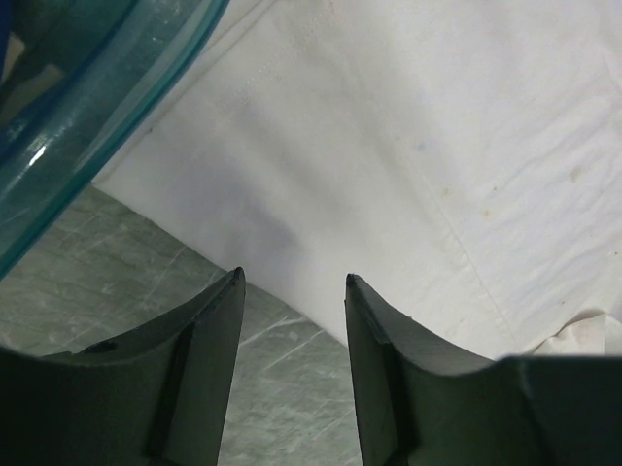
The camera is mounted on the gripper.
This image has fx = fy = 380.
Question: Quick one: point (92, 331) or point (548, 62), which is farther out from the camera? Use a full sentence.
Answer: Comparing how far point (548, 62) and point (92, 331) are from the camera, the farther is point (548, 62).

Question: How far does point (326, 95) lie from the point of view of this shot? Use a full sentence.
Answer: The estimated depth of point (326, 95) from the camera is 18.1 centimetres.

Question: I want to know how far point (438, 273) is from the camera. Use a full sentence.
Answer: The distance from the camera to point (438, 273) is 27.7 centimetres.

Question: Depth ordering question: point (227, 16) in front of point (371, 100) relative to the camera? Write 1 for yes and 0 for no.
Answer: 1

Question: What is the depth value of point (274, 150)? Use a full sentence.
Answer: The estimated depth of point (274, 150) from the camera is 18.3 centimetres.

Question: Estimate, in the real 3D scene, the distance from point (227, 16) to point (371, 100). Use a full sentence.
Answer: The actual distance between point (227, 16) and point (371, 100) is close to 7.9 centimetres.

